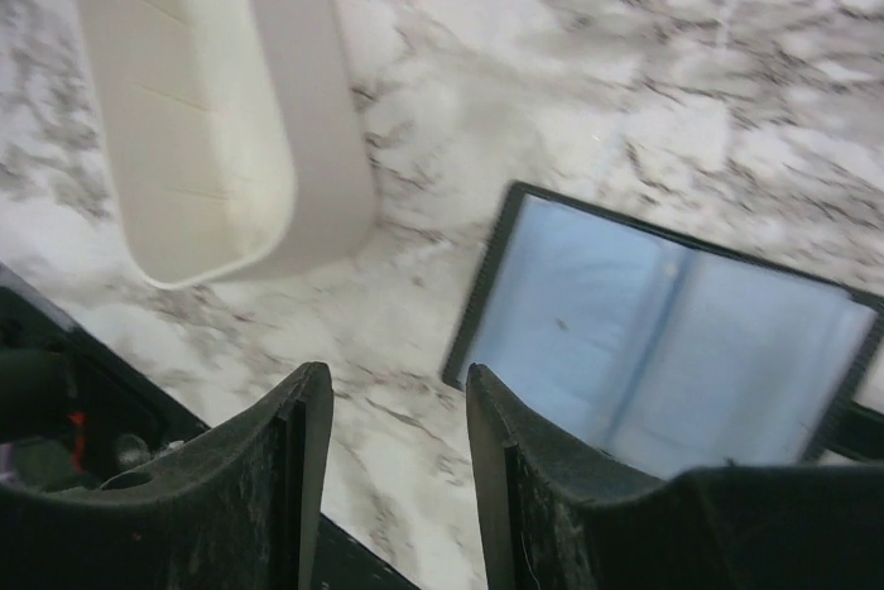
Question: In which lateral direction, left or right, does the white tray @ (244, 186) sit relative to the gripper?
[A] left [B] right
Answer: [A]

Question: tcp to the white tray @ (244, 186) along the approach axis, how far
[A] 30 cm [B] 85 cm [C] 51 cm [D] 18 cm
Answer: [D]

